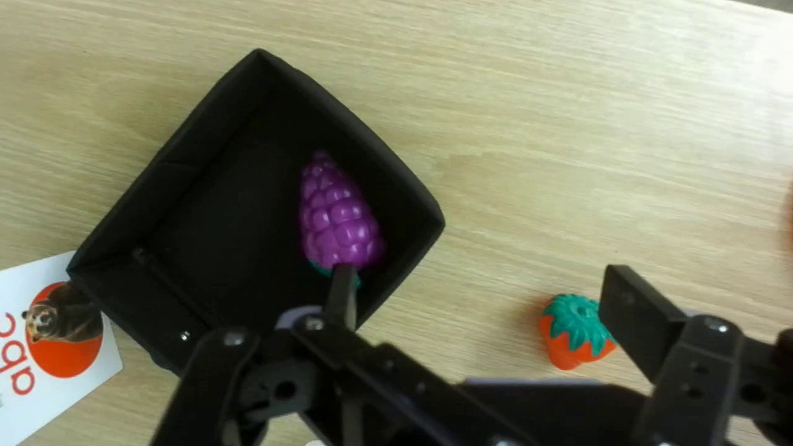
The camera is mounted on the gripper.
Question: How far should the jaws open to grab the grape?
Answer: 43 mm wide.

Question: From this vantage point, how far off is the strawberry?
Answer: Estimated at 265 mm.

